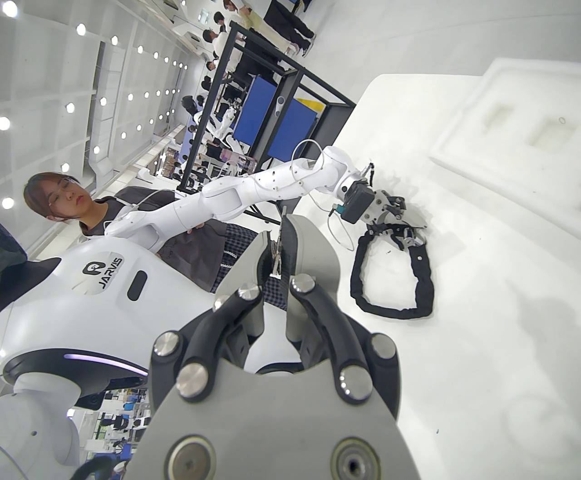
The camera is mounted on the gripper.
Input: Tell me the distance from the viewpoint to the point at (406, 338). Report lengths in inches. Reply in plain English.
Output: In camera coordinates, the point at (406, 338) has a depth of 15.8 in.
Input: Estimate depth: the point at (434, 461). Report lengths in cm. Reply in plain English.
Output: In camera coordinates, the point at (434, 461) has a depth of 29.7 cm.
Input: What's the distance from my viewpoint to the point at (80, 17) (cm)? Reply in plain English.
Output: The z-distance from the camera to the point at (80, 17) is 325.8 cm.
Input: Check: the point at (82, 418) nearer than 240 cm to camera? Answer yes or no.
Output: No.
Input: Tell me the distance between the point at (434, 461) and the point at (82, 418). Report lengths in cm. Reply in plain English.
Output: Measured point to point, the point at (434, 461) and the point at (82, 418) are 512.0 cm apart.
